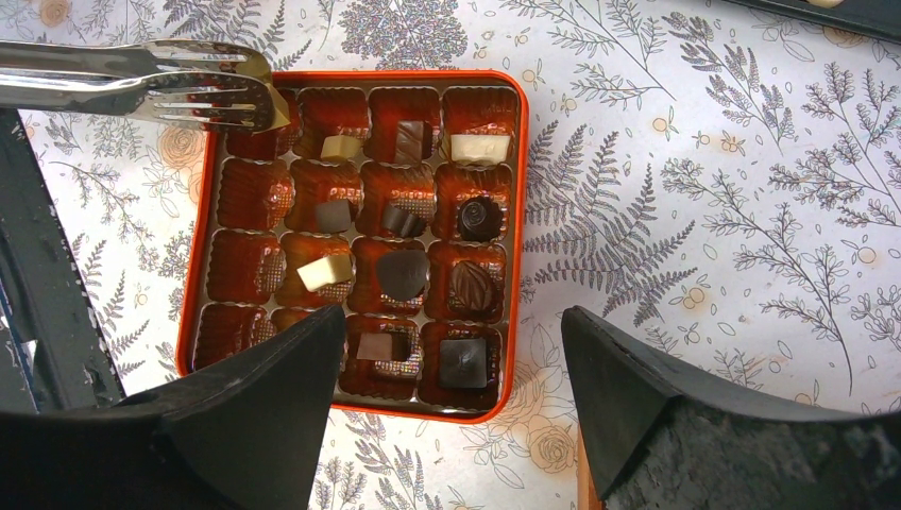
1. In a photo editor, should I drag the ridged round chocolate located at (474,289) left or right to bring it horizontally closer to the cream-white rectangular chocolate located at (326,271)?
left
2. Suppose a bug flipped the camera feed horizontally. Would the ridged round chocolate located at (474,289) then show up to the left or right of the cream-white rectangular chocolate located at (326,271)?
left
